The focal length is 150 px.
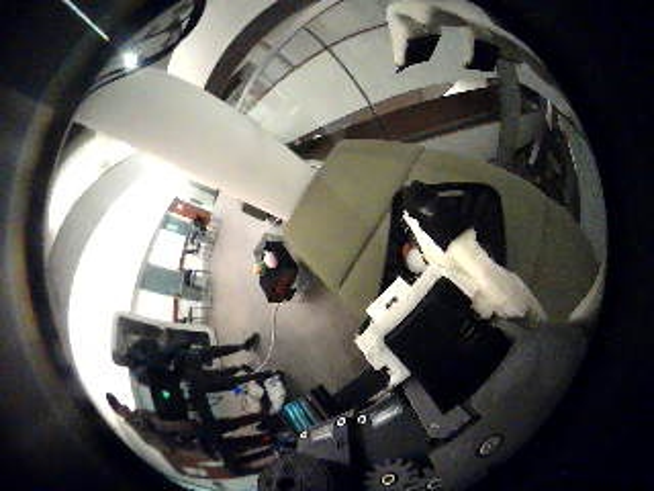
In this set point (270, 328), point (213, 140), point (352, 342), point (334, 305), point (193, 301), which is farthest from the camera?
point (193, 301)

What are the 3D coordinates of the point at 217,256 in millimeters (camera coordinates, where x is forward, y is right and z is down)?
(3837, -3042, 409)

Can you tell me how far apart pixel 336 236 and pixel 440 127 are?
14.512 feet

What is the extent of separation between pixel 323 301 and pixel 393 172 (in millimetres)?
1026

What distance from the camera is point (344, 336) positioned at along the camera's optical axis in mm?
991

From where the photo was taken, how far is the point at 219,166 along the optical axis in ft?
2.34

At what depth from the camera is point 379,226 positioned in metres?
0.59

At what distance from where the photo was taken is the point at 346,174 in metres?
0.78

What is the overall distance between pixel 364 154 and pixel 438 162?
38.2 cm

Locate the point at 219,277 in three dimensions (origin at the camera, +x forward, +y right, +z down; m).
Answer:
(3.248, -2.545, 0.847)

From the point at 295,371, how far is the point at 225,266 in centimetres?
284.8

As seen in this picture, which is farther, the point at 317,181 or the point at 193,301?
the point at 193,301

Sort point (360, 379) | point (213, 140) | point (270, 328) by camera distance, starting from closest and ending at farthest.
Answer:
point (360, 379), point (213, 140), point (270, 328)

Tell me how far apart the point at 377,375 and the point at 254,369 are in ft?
6.03

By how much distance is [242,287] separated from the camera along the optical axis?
2.24m

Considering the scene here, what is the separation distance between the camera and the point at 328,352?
101.9 cm

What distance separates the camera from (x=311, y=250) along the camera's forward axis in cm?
78.2

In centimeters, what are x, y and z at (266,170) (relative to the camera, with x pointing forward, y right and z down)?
(88.9, -36.6, -45.4)

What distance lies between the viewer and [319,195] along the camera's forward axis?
2.844ft

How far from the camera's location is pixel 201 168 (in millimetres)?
666

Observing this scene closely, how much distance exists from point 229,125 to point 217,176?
1.012ft

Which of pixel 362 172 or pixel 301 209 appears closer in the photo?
pixel 362 172

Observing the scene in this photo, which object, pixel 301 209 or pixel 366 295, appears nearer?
pixel 366 295
